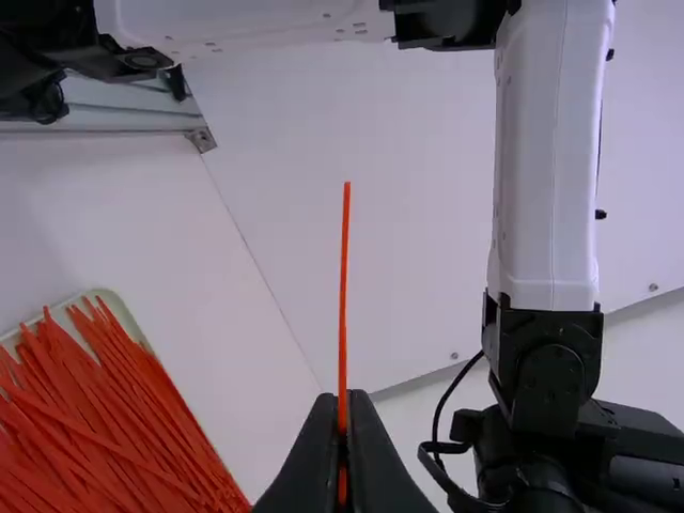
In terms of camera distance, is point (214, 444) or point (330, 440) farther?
point (214, 444)

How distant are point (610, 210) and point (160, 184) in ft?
2.585

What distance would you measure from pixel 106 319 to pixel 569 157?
425mm

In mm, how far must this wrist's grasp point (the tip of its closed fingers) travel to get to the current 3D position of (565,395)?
207

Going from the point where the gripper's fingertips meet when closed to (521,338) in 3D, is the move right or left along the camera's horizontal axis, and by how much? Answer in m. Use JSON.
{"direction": "right", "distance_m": 0.108}

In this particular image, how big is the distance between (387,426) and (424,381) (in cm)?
13.2

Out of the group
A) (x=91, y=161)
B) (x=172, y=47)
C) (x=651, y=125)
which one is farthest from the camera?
(x=651, y=125)

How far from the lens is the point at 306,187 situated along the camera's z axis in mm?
797

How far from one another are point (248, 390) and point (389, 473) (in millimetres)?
615

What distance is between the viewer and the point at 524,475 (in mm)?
236

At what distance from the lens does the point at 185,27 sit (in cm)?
26.4

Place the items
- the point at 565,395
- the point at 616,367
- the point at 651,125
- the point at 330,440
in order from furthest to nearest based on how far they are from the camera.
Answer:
the point at 616,367, the point at 651,125, the point at 565,395, the point at 330,440

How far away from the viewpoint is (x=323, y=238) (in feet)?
2.708

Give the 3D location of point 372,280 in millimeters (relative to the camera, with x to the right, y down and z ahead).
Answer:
(59, 38, 848)

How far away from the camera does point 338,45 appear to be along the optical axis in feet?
2.373

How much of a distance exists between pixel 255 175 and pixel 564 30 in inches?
25.10

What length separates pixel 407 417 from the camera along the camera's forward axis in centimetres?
86.0

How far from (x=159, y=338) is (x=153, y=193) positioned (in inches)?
8.45

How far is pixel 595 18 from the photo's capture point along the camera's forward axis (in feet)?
0.726

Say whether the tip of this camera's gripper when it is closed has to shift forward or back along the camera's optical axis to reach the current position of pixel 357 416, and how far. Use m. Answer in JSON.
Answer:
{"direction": "back", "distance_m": 0.017}

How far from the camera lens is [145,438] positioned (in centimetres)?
40.3

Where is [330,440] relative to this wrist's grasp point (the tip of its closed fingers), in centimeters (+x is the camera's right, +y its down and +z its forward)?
(-0.3, -0.5, -2.5)

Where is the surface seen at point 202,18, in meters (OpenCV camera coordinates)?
(-0.089, -0.153, 0.261)

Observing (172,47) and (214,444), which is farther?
(214,444)

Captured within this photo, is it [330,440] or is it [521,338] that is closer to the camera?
[330,440]

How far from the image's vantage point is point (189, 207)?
671mm

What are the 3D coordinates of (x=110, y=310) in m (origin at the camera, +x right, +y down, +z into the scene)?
(-0.240, 0.050, 0.429)
